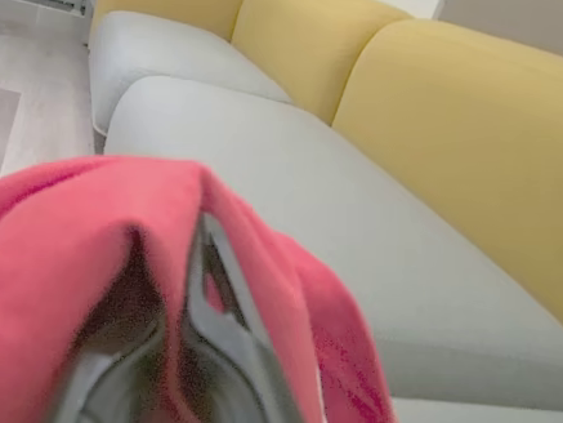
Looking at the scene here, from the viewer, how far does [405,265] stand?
958mm

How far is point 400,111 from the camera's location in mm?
1591

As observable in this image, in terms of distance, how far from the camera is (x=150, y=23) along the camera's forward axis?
7.748 ft

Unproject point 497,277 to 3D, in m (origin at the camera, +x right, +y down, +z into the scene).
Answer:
(0.316, 0.095, 1.049)

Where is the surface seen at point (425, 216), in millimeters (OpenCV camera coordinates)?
(248, 5, 1204)

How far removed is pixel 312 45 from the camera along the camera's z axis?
2.068 meters

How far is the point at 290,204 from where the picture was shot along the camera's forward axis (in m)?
1.025

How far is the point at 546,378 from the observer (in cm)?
88.2

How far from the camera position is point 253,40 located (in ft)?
8.687

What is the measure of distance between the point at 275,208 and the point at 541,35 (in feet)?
3.254

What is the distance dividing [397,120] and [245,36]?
135.3 centimetres

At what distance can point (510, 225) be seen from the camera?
46.97 inches

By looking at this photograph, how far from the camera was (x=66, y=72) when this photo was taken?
2.760 metres

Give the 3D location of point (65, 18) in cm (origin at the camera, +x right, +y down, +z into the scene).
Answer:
(-126.3, -112.6, 356.4)
